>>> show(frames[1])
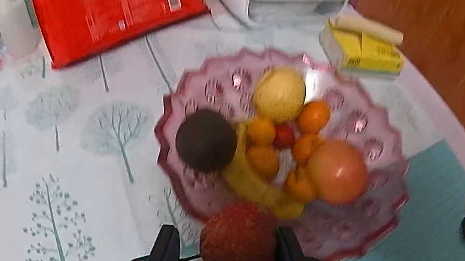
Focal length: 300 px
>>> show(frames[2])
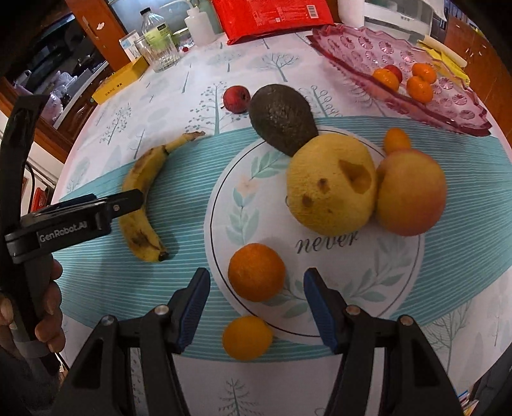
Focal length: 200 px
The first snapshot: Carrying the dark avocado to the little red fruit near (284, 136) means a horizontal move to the right in the frame.
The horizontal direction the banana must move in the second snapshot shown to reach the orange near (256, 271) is right.
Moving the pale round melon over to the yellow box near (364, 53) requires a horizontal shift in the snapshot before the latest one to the right.
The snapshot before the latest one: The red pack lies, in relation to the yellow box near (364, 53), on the left side of it in the image.
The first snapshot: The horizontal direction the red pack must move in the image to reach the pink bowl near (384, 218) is right.
